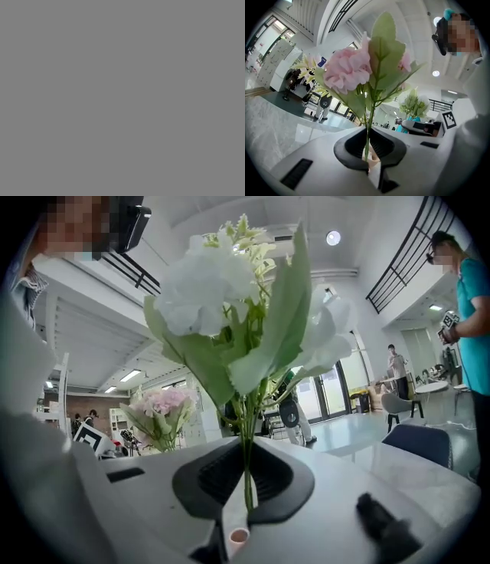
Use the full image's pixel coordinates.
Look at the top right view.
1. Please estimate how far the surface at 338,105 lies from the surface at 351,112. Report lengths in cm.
113 cm
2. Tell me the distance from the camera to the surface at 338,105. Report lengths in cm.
334 cm
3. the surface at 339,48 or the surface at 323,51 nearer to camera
The surface at 323,51
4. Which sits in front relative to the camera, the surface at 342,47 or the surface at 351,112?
The surface at 342,47
